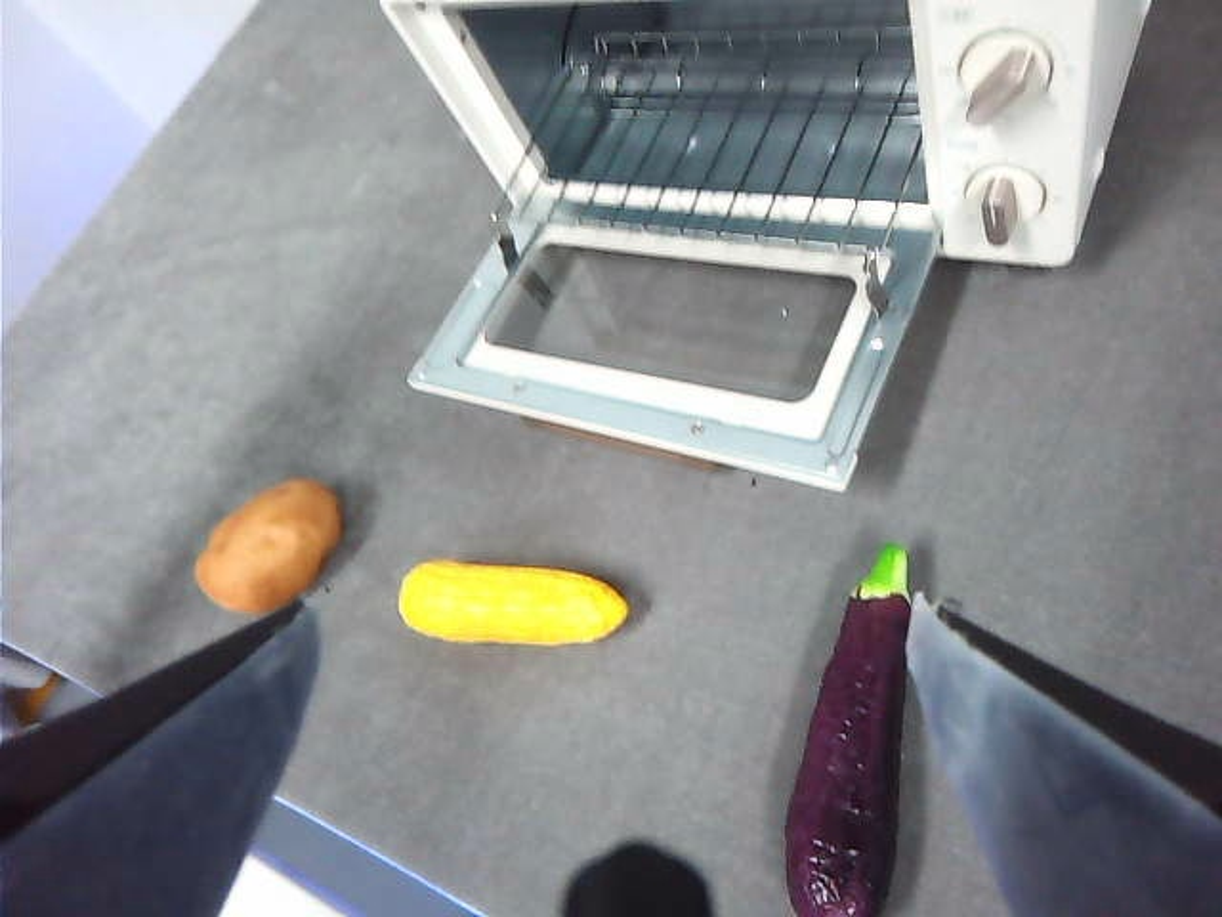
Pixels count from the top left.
**Which way, leftward or rightward in the camera's view, must the corn be slid to knock into the eggplant?**
rightward

**Trimming the image from the top edge downward, which of the eggplant or the corn stays visible longer?**
the eggplant

**Would a line sliding down from the top of the photo reach the eggplant before the matte brown potato?**
no

**A vertical partition drawn in the image halfway between the matte brown potato and the corn splits the picture in two. Which part holds the corn: left or right?**
right

**If the image were wrongly displayed as its mirror image, which way would one look from the eggplant to find the matte brown potato, right or left?**
right

